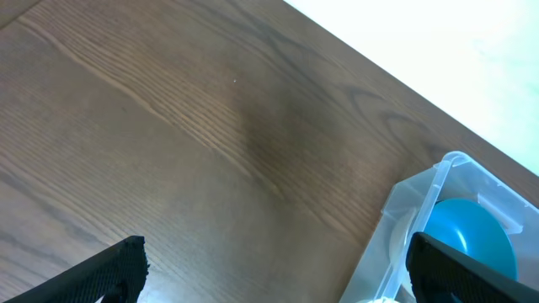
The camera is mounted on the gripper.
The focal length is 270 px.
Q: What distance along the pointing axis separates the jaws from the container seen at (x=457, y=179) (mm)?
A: 280
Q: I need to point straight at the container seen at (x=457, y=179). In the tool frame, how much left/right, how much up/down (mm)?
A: 283 right, 146 down
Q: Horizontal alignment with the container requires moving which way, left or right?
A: right
